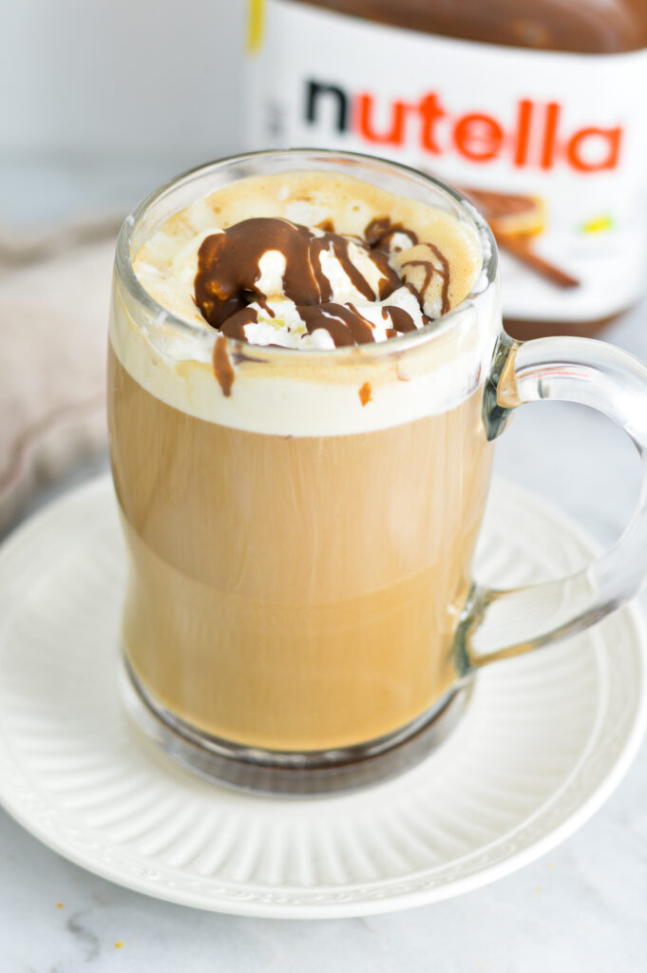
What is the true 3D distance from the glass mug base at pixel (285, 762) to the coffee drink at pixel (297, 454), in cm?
8.2 centimeters
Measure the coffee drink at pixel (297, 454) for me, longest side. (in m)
0.115 meters
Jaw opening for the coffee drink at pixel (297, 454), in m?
0.075 meters
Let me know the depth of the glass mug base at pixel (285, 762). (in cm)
39.4 centimeters
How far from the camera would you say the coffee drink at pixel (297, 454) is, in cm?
34.7 centimeters
